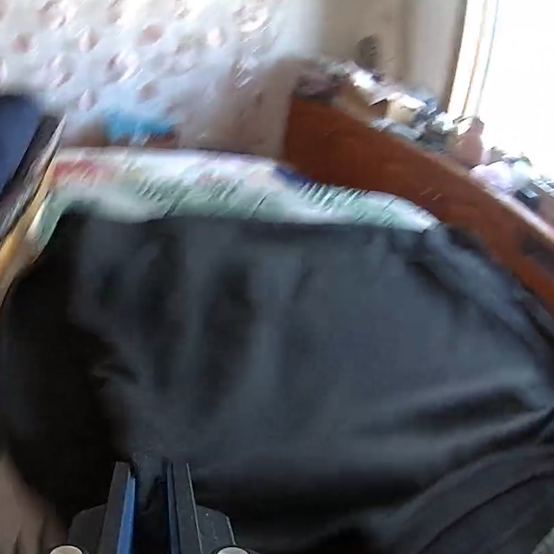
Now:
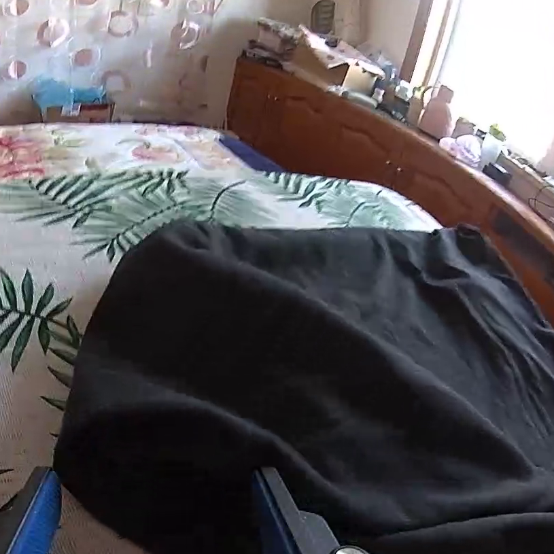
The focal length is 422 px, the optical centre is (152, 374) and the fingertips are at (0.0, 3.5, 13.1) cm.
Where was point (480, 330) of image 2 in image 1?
[451, 290]
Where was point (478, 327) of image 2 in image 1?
[448, 290]
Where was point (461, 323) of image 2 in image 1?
[437, 289]
